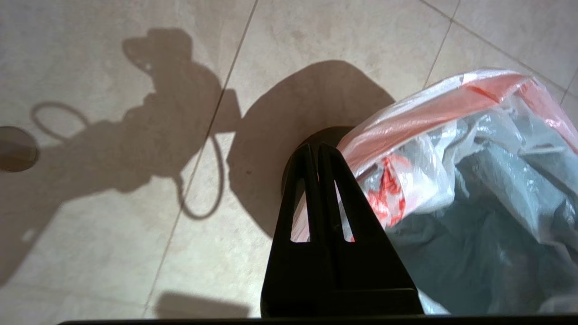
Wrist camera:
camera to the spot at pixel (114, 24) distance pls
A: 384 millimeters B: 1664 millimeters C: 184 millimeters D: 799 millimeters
A
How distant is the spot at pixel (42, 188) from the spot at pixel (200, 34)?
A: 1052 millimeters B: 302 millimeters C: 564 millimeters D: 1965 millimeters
B
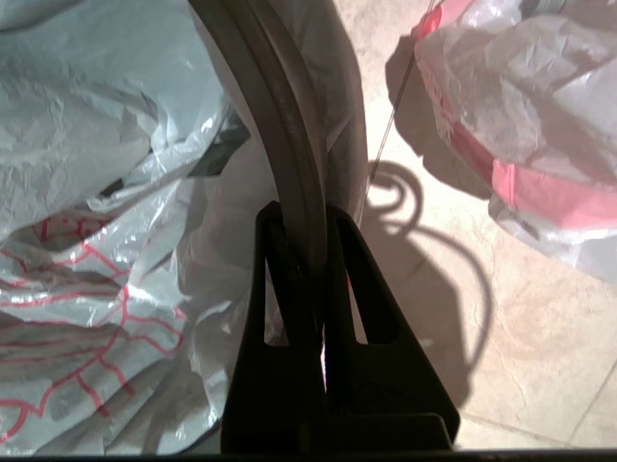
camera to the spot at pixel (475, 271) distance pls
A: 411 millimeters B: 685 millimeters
A
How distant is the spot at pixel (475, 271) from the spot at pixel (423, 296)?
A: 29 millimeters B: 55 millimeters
B
